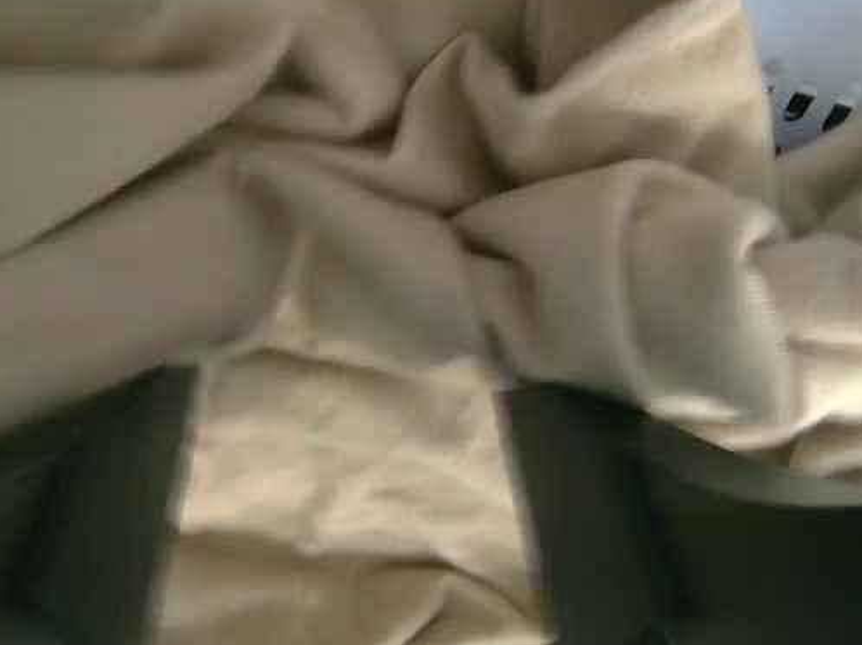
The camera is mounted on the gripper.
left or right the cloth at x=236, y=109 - Left.
